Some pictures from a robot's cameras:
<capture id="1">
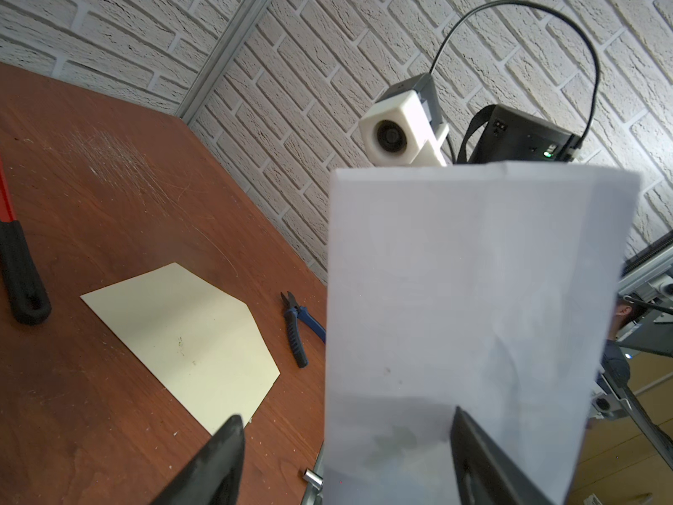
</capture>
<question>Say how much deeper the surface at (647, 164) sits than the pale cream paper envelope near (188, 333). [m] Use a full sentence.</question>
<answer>Taking the pale cream paper envelope near (188, 333) as the reference, the surface at (647, 164) is farther away by 0.202 meters.</answer>
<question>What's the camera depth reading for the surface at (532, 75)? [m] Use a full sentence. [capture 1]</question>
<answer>The camera sees the surface at (532, 75) at a depth of 0.592 meters.</answer>
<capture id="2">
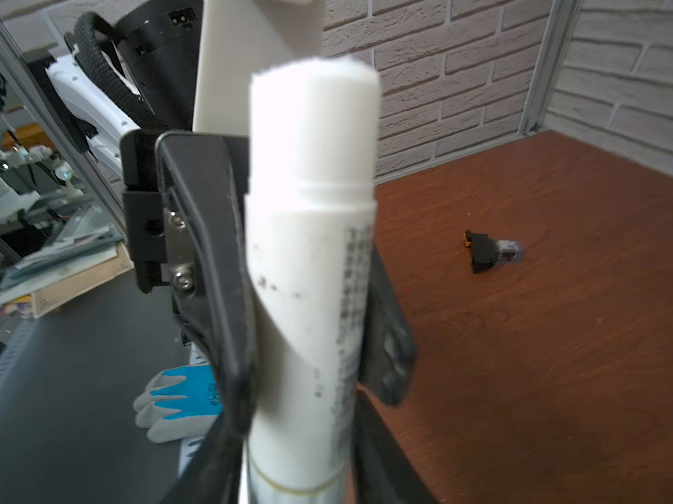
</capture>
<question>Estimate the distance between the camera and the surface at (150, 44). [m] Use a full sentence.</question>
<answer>Along the camera's viewing axis, the surface at (150, 44) is 0.133 meters out.</answer>
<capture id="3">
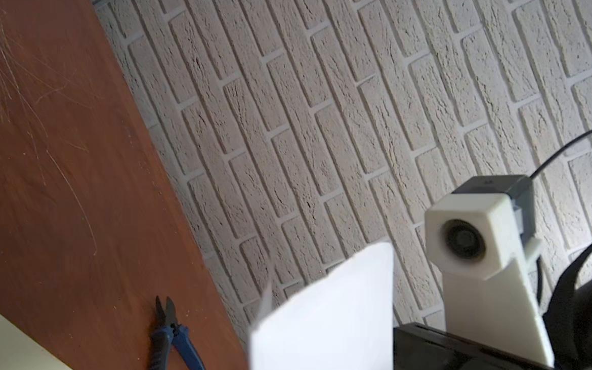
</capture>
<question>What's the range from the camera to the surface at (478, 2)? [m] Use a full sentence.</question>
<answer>The surface at (478, 2) lies at roughly 0.621 meters from the camera.</answer>
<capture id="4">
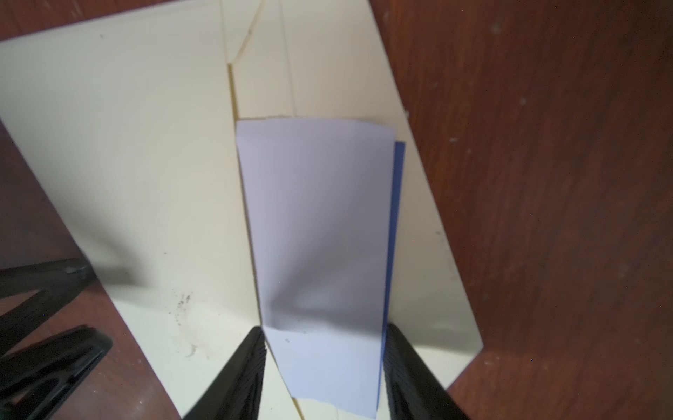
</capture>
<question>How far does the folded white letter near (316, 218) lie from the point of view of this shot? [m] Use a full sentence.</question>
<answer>Relative to the camera, the folded white letter near (316, 218) sits at a depth of 0.077 meters.</answer>
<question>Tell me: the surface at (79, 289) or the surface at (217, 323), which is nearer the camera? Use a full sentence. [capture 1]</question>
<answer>Of the surface at (79, 289) and the surface at (217, 323), the one in front from the camera's view is the surface at (79, 289).</answer>
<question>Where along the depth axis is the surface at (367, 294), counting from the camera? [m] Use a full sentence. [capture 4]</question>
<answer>From where the picture was taken, the surface at (367, 294) is about 0.086 meters away.</answer>
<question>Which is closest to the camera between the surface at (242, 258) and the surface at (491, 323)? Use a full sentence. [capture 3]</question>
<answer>Of the surface at (242, 258) and the surface at (491, 323), the shallower in depth is the surface at (491, 323).</answer>
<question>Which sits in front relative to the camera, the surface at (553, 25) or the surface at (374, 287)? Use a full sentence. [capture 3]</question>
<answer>For the surface at (553, 25) versus the surface at (374, 287), closer to the camera is the surface at (374, 287).</answer>
